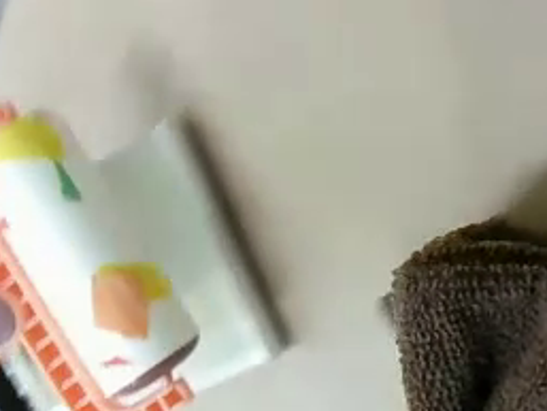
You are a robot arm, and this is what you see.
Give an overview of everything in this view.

A pale, mostly bare surface fills much of the view, with a dark brown, rough-textured cloth at the lower right. On the left are a white rounded object with colourful patches and a pale flat item with a dark edge. An orange part with a ladder-like structure shows at the lower left, and the picture is somewhat blurry.

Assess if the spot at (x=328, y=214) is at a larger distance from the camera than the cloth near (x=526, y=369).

Yes

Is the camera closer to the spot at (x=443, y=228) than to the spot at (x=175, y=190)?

Yes

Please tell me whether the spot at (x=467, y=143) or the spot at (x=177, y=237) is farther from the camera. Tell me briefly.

The spot at (x=177, y=237).

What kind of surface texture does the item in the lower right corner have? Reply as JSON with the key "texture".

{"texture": "nubbly, like terry towelling"}

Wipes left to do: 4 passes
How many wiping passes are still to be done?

There are 4 passes left to do.

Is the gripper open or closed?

It can't be told for certain, as too little of the gripper is in view.

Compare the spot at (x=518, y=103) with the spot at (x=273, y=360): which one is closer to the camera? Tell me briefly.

Looks like the spot at (x=518, y=103).

